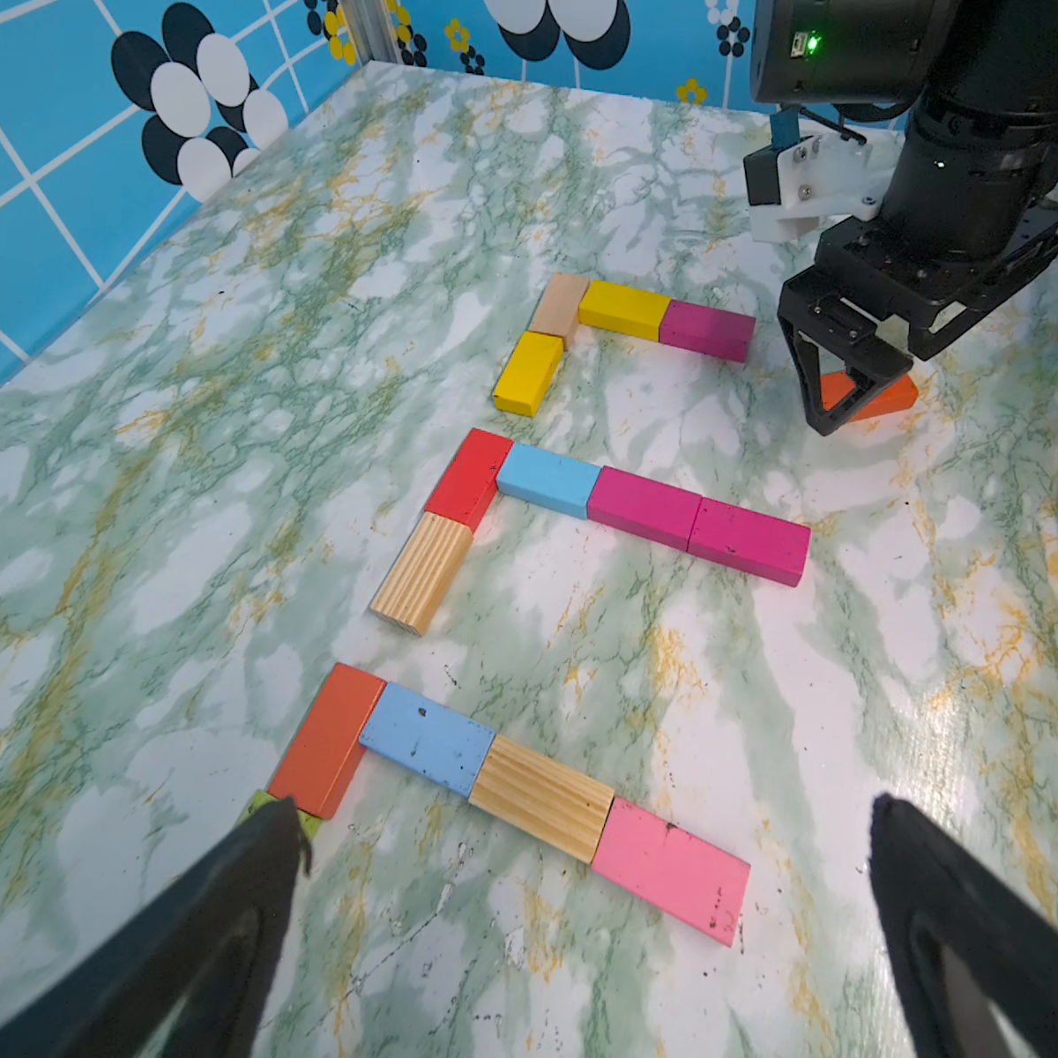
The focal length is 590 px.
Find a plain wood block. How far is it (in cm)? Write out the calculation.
Position in the image: (529, 791)
Endpoints: (481, 768), (602, 827)
Apparent size = sqrt((602 - 481)**2 + (827 - 768)**2) = 135 px
True size ~ 5.9 cm
Depth = focal length * true size / apparent size = 590 * 5.9 / 135 = 25.8 cm
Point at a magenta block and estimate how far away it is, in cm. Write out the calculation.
Position in the image: (752, 541)
Endpoints: (693, 526), (806, 558)
Apparent size = sqrt((806 - 693)**2 + (558 - 526)**2) = 117 px
True size ~ 6.0 cm
Depth = focal length * true size / apparent size = 590 * 6.0 / 117 = 30.3 cm
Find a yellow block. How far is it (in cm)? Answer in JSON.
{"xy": [535, 361], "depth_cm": 39.9}
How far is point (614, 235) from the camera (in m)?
0.485
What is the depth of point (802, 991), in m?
0.232
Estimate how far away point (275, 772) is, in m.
0.290
